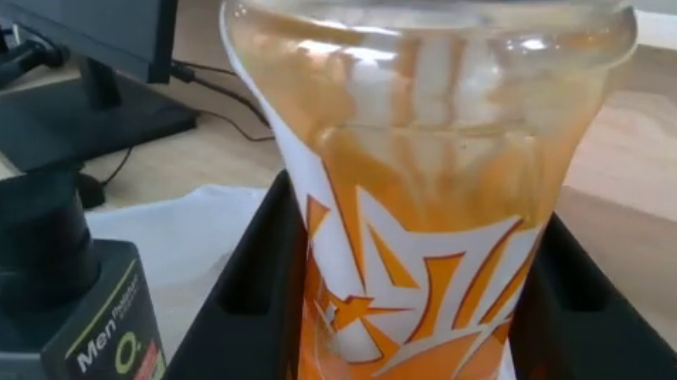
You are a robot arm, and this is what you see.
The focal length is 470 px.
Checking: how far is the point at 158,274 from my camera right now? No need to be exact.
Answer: 26 cm.
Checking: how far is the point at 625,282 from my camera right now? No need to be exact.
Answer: 30 cm.
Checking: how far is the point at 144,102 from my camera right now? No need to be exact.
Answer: 52 cm.
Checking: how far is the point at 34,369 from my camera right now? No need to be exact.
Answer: 14 cm.
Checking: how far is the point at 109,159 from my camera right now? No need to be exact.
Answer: 43 cm.
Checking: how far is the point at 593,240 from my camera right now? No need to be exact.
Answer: 34 cm.
